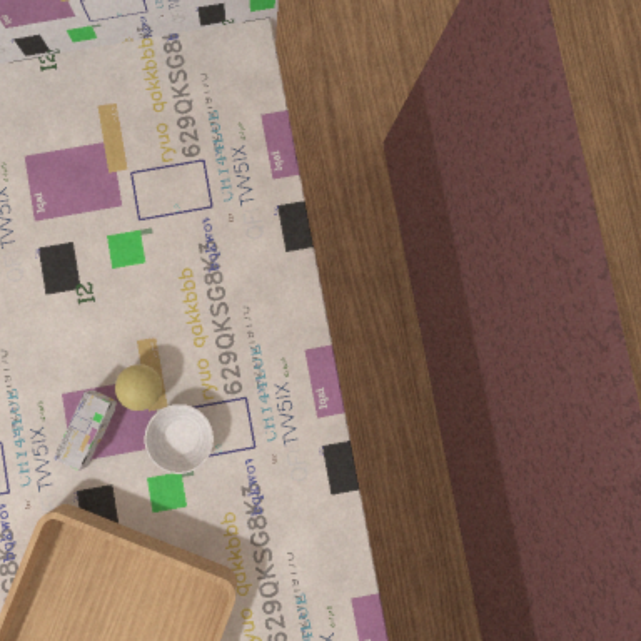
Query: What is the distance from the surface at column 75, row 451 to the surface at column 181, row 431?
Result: 5.4 inches
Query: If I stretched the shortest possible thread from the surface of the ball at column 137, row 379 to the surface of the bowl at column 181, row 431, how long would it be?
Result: 0.4 inches
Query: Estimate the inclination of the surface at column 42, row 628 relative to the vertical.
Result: 90°
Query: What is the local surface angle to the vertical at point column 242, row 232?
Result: 90°
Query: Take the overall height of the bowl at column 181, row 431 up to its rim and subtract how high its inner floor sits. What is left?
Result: 1.1 inches
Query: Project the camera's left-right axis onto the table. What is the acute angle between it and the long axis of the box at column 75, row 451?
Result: 66°
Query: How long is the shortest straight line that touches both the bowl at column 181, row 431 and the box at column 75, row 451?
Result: 2.1 inches
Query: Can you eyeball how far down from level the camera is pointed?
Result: 83°
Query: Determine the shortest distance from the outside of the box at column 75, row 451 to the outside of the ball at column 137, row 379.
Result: 0.3 inches
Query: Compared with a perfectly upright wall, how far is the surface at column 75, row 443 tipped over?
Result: 90°
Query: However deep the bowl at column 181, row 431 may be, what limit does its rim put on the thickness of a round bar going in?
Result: 3.3 inches
